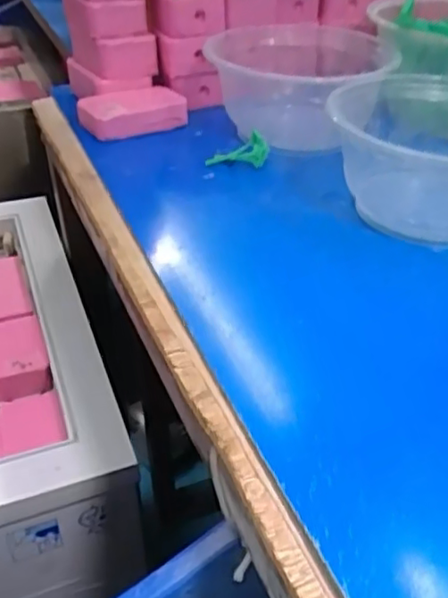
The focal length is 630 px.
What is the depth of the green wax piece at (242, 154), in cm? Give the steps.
Endpoints: (207, 166), (260, 133)
True span: about 4.2 cm
Span in the image = sqrt((260 - 207)^2 + (166 - 133)^2) = 62 px
Distance from the camera = focal length * true span / span in the image = 630 * 4.2 / 62 = 42.7 cm
